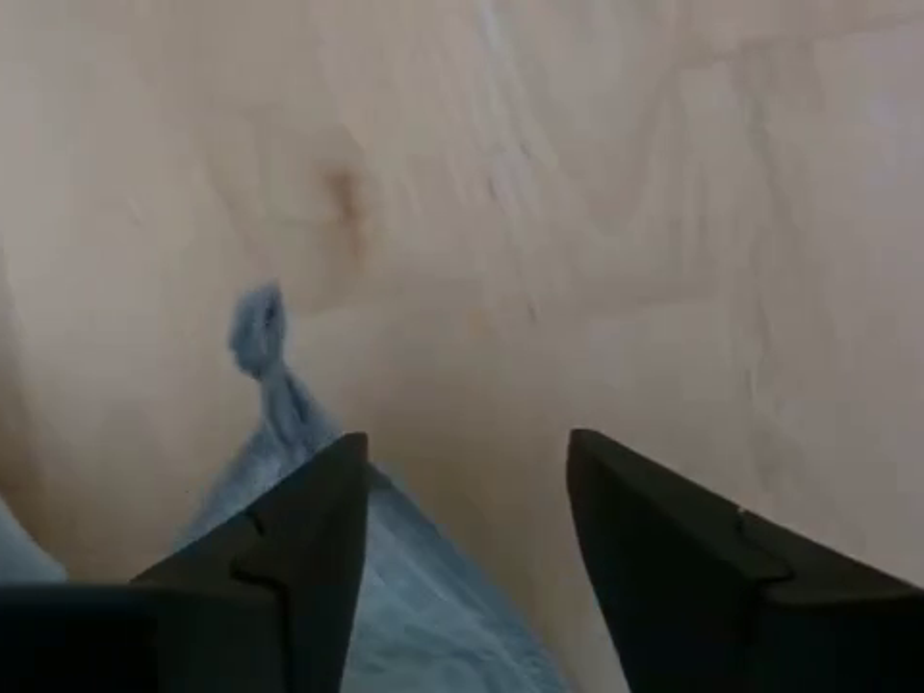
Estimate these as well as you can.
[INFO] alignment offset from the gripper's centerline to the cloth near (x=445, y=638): 0 cm to the left, then 4 cm down.
